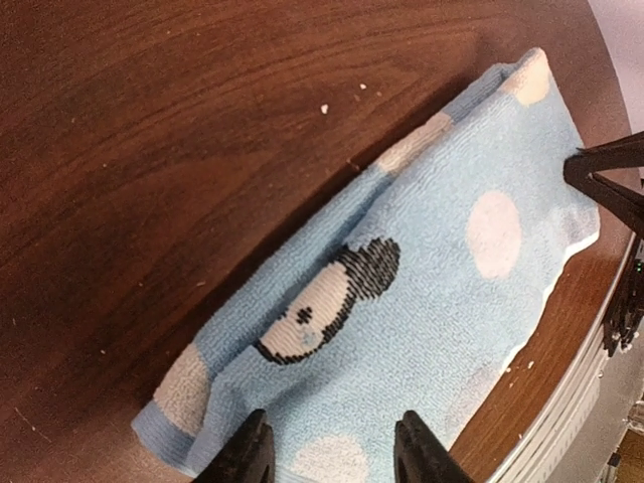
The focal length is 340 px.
Is pixel <154, 310> nearer to the camera than pixel <581, 253>, or the other way round? Answer: Pixel <154, 310>
Is pixel <429, 438> nearer to the camera than pixel <153, 252>, or the other way round? Answer: Pixel <429, 438>
What is the depth value of pixel <77, 415>? Answer: Approx. 87mm
Give the depth of pixel <266, 458> relative to the camera. Answer: Approx. 81mm
I need the actual distance from pixel <581, 253> to pixel <429, 438>, not the on-screen one. Answer: Approx. 250mm
Tell me the distance between the camera and pixel <78, 215>. Answer: Approx. 86mm
